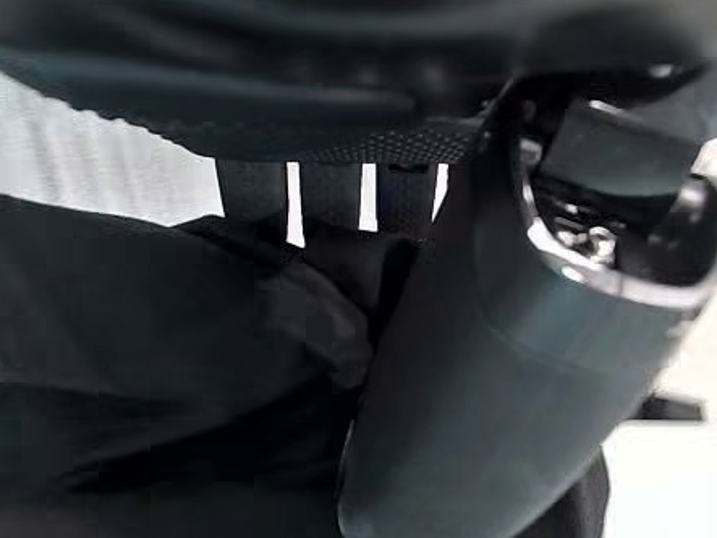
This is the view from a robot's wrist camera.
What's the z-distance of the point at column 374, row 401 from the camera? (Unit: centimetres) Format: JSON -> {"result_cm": 10.1}
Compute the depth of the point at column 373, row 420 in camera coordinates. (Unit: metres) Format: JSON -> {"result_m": 0.101}
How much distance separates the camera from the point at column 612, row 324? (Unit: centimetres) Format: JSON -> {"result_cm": 6.7}
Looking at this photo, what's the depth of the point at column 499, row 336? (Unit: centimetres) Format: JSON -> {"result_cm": 7.3}
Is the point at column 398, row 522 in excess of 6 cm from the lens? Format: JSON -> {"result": true}
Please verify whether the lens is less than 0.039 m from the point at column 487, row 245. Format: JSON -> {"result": false}
